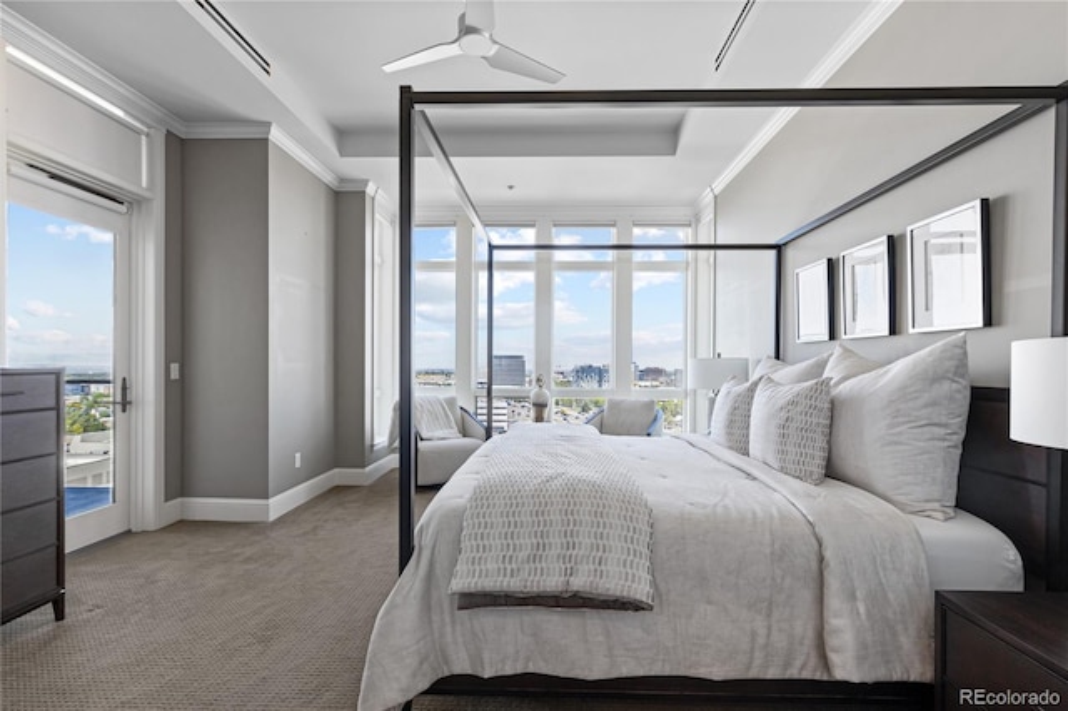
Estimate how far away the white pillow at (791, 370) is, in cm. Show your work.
Edge pixels: (752, 373), (826, 365)
Real size ~ 36.8 cm
Size in pixels = sqrt((826 - 752)**2 + (373 - 365)**2) = 74 px
Focal length ~ 540 px
Depth = focal length * real size / size in pixels = 540 * 36.8 / 74 = 268.5 cm
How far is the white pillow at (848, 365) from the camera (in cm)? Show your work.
Edge pixels: (836, 345), (879, 366)
Real size ~ 21.1 cm
Size in pixels = sqrt((879 - 836)**2 + (366 - 345)**2) = 48 px
Depth = focal length * real size / size in pixels = 540 * 21.1 / 48 = 237.4 cm
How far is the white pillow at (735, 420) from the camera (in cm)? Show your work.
Edge pixels: (759, 377), (744, 455)
Real size ~ 40.6 cm
Size in pixels = sqrt((759 - 744)**2 + (455 - 377)**2) = 79 px
Depth = focal length * real size / size in pixels = 540 * 40.6 / 79 = 277.5 cm
